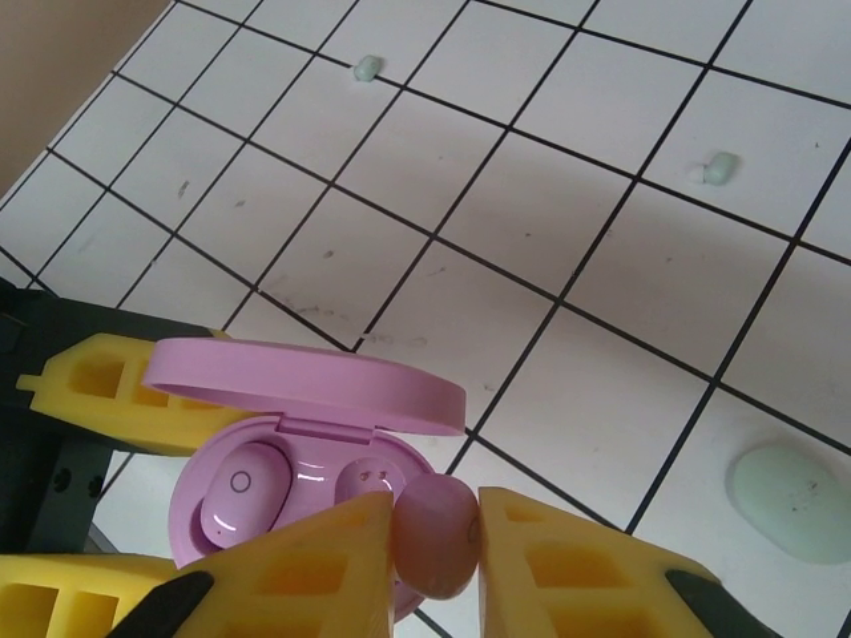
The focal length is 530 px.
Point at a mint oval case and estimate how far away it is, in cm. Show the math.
Position in the image: (791, 499)
Edge pixels: (769, 539), (825, 468)
Span in the image = √((825 − 769)² + (539 − 468)²) = 90 px
Physical span ≈ 4.3 cm
Depth = focal length × physical span ÷ span in the image = 530 × 4.3 ÷ 90 = 25.3 cm
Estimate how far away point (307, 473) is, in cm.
11.1
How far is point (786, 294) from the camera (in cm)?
30.1
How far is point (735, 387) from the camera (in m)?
0.292
